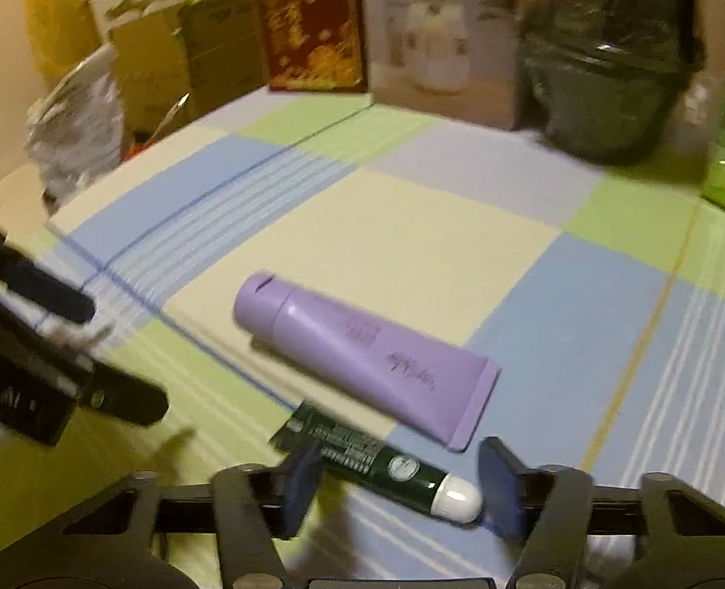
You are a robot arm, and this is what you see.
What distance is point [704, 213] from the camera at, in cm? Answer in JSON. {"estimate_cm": 26.8}
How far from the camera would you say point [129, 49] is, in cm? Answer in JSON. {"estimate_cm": 92.9}
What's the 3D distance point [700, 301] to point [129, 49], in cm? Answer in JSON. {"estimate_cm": 117.0}
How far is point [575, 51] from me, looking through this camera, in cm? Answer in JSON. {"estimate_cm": 26.5}
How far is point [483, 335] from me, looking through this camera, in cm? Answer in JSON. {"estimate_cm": 20.9}
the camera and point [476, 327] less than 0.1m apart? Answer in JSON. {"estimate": false}
